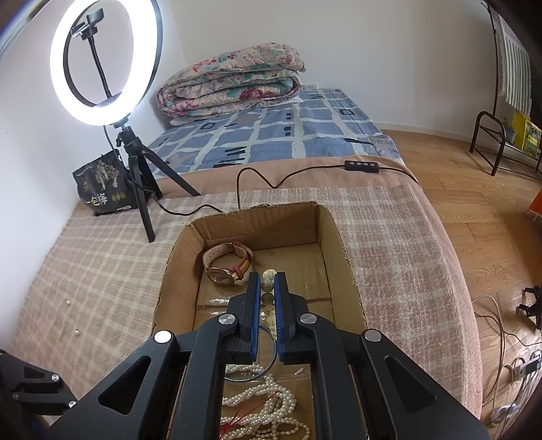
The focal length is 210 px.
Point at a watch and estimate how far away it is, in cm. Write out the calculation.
Location: (223, 277)
Edge pixels: (207, 275), (250, 249)
Apparent size = √((250 - 207)² + (275 - 249)²) = 50 px
Actual size ≈ 5.8 cm
Distance = focal length × actual size / apparent size = 210 × 5.8 / 50 = 24.4 cm
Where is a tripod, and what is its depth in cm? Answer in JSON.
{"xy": [134, 146], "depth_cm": 27.8}
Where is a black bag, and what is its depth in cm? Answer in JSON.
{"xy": [104, 185], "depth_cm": 38.2}
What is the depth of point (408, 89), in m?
0.963
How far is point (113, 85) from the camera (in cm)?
18.9
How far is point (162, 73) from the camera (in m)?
0.862
